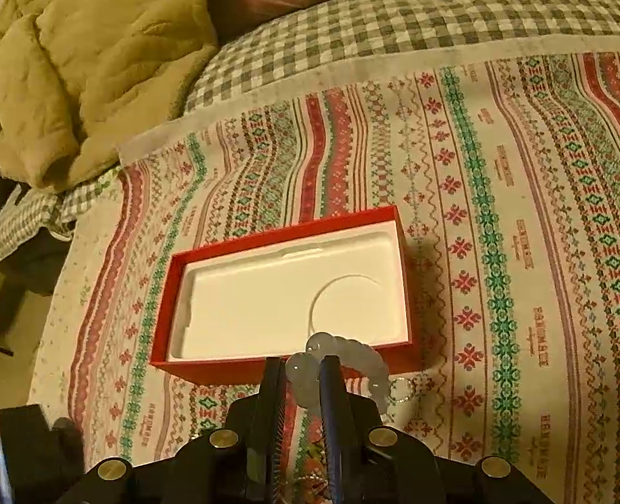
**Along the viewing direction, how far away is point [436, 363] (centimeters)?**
21.7 cm

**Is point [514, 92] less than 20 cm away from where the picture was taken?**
nope

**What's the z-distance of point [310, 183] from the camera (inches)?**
13.2 in

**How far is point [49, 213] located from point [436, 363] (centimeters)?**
78.7 cm

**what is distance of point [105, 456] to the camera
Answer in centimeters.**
27.3 cm

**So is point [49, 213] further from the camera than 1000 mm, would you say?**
nope

